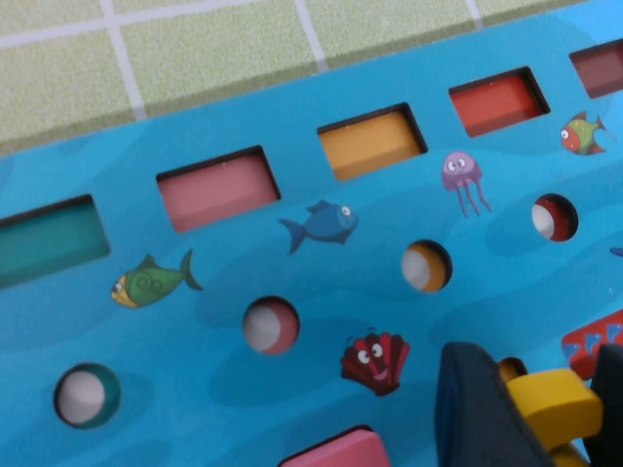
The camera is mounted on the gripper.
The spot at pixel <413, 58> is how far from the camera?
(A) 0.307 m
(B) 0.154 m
B
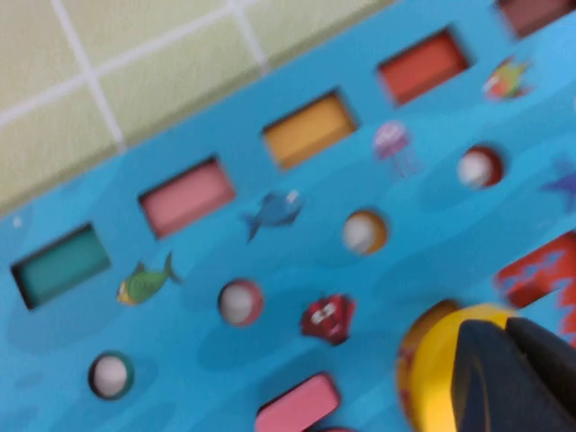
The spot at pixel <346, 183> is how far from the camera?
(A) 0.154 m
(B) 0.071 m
A
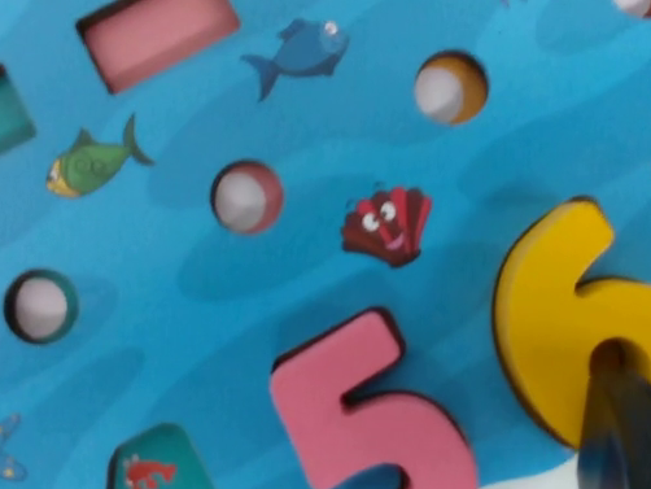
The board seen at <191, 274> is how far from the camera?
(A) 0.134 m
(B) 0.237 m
A
